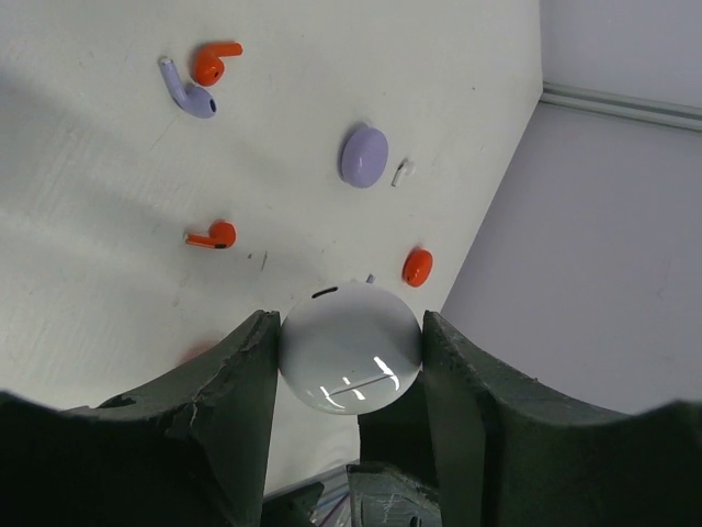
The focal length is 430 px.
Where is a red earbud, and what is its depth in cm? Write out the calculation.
Position in the image: (223, 233)
Edge pixels: (187, 234), (235, 234)
Apparent span = 235 - 187 = 48 px
Physical span ≈ 2.9 cm
Distance = focal length × physical span / apparent span = 430 × 2.9 / 48 = 26.0 cm
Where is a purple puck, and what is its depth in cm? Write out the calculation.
Position in the image: (364, 156)
Edge pixels: (354, 186), (373, 129)
Apparent span = √((373 - 354)² + (186 - 129)²) = 60 px
Physical span ≈ 4.7 cm
Distance = focal length × physical span / apparent span = 430 × 4.7 / 60 = 33.7 cm
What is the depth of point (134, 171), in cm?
21.0
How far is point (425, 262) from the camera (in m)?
0.537
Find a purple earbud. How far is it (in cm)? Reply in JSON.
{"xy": [193, 99], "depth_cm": 21.4}
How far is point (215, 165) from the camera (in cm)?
24.8
